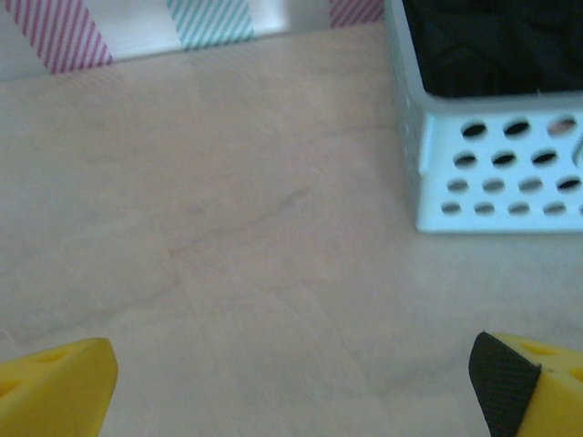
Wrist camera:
### The point at [217, 208] is how far from the camera?
232mm.

### Find the depth of the point at [429, 244].
189mm.

### Has the point at [311, 186] got more than 100mm of space between it and the camera?
Yep.

### Tell me the distance from the viewpoint to the point at [26, 365].
75mm.

### need distance the point at [240, 18] to the point at [26, 365]
412mm.

### Could you check if the point at [398, 279] is closer to the camera than 400mm?
Yep.

